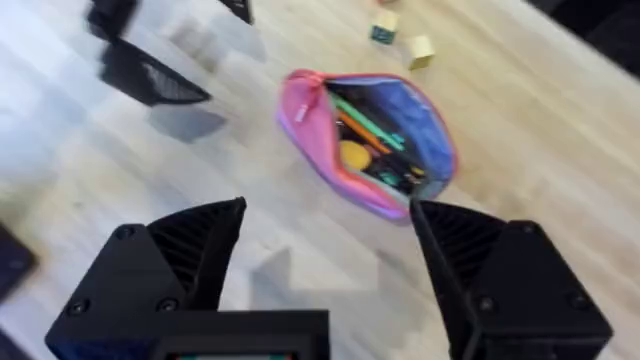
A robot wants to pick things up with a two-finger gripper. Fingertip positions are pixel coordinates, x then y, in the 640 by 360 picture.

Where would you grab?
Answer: [[390, 59], [436, 51]]

